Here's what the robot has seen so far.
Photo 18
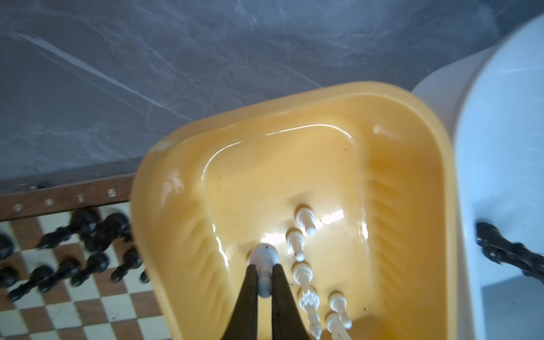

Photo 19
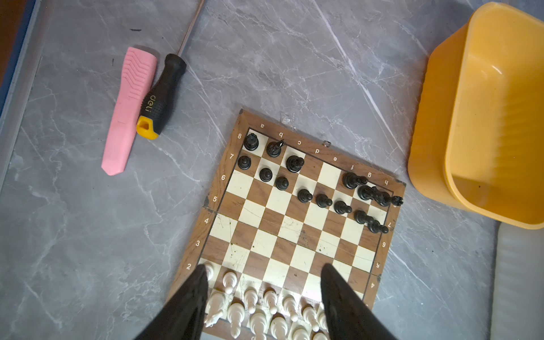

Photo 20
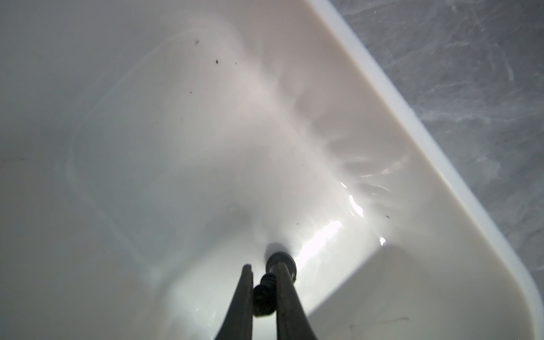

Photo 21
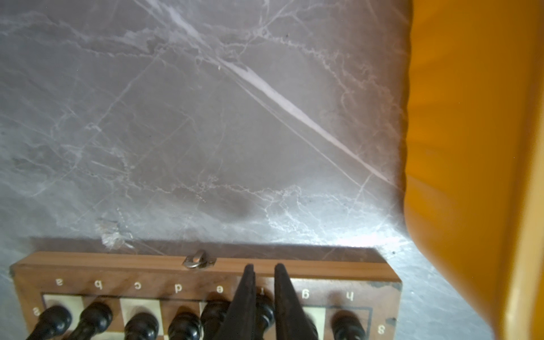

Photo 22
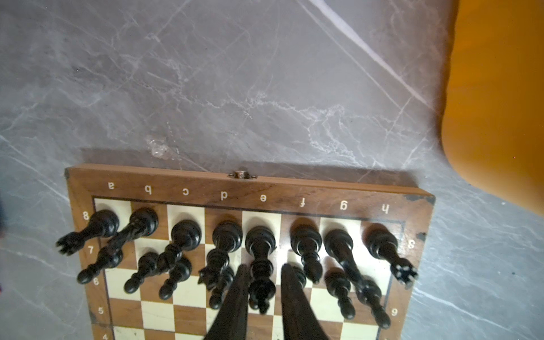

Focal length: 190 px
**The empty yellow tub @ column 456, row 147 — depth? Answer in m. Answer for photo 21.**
0.067

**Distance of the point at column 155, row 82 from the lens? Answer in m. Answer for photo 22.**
0.126

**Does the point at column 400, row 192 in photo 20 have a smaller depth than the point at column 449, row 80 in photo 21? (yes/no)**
No.

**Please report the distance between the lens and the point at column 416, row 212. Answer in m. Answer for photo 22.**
0.118

